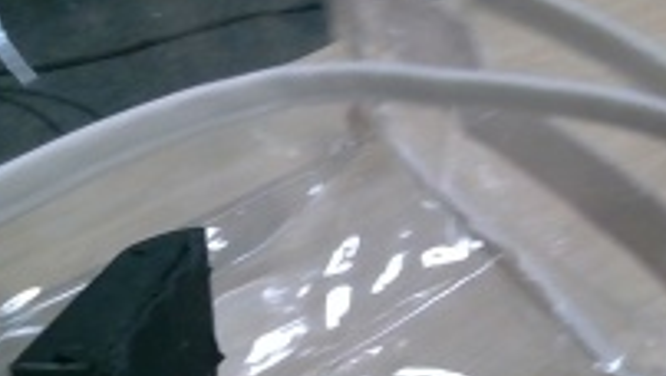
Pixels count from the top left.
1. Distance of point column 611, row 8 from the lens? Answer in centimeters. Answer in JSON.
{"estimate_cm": 48}
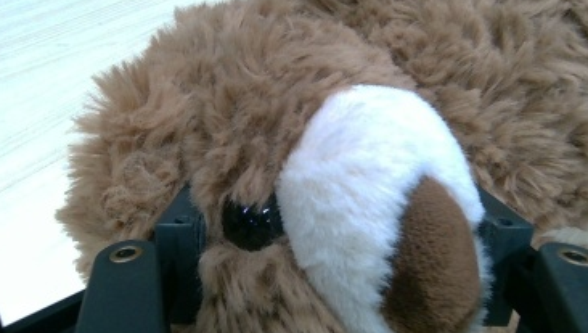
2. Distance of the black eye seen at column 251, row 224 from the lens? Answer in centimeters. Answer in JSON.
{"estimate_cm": 8}
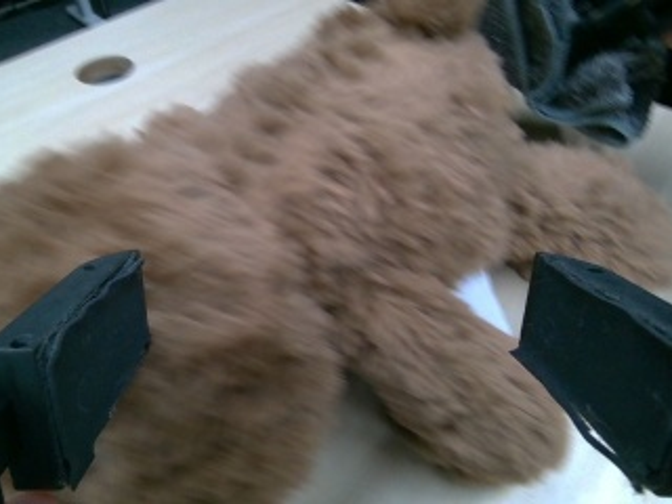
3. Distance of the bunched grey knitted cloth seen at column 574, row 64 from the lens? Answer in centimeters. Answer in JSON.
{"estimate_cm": 26}
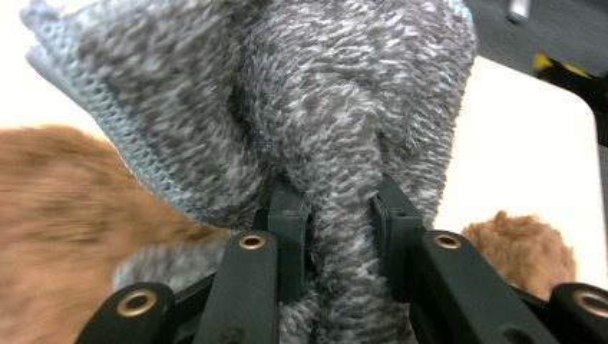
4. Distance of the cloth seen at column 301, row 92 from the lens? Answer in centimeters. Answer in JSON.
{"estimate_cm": 8}
